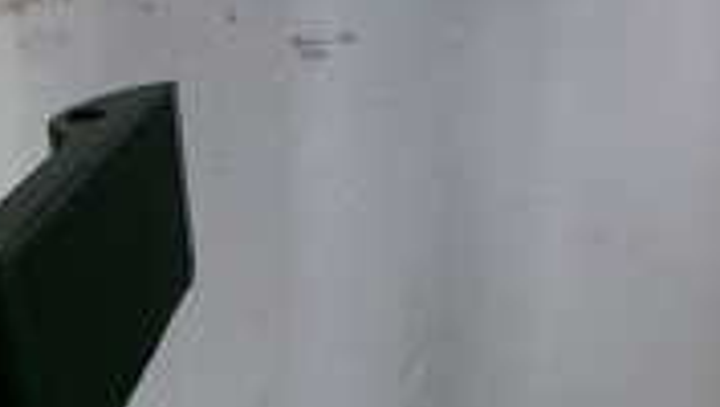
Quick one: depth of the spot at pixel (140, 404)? 255 mm
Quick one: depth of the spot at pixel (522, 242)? 236 mm
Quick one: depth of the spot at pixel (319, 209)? 238 mm
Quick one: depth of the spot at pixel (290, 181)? 237 mm
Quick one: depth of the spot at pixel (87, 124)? 96 mm
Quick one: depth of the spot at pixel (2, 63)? 237 mm
